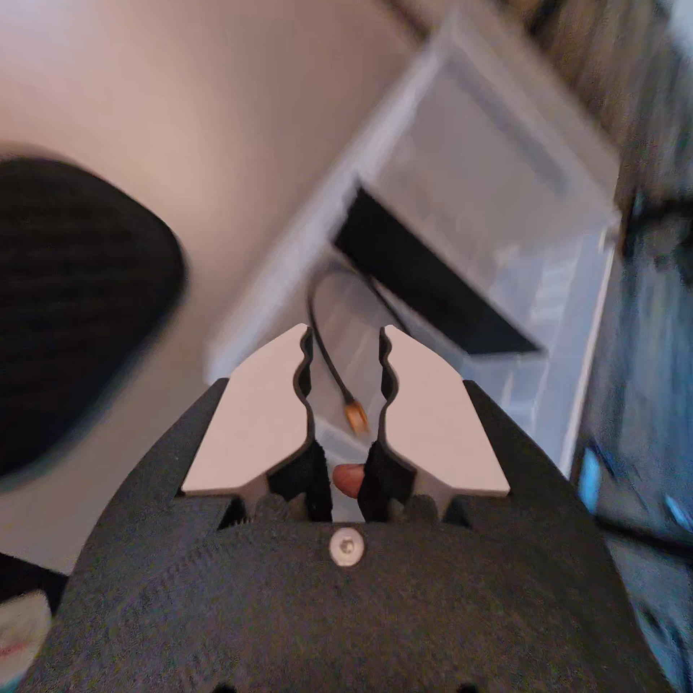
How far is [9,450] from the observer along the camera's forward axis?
151mm

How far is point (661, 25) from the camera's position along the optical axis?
265.3 cm

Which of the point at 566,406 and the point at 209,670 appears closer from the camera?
the point at 209,670

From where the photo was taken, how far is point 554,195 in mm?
264

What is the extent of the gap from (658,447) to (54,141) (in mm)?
2544

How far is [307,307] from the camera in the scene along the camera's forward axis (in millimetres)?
241

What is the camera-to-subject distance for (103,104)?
20.5cm

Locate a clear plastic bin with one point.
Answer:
(487,157)

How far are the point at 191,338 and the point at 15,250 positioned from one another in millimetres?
99

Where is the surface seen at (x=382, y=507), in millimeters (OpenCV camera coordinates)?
(25, 114, 206)

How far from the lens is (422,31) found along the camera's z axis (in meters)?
0.346

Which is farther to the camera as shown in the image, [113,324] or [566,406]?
[566,406]

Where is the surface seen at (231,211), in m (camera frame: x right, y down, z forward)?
(-0.091, -0.107, 0.230)

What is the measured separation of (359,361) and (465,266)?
16.8 cm

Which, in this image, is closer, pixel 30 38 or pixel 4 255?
pixel 4 255

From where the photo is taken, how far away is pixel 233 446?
72mm

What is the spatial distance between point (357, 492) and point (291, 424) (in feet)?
0.535

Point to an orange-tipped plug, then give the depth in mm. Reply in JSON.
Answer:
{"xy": [355, 416], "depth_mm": 240}

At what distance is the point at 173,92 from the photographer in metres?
0.225
